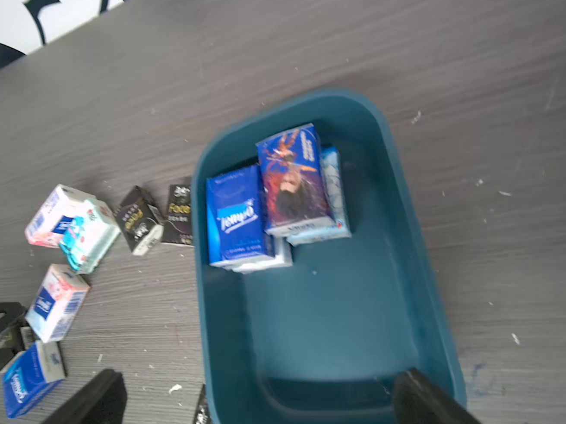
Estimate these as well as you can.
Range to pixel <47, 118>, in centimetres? Approximately 49.5 cm.
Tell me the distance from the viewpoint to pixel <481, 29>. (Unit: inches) Approximately 10.4 in.
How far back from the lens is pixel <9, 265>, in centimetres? Approximately 44.1 cm.
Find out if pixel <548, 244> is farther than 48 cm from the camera No.
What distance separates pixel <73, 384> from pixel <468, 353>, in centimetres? Approximately 42.9 cm.
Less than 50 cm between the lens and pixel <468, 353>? Yes.
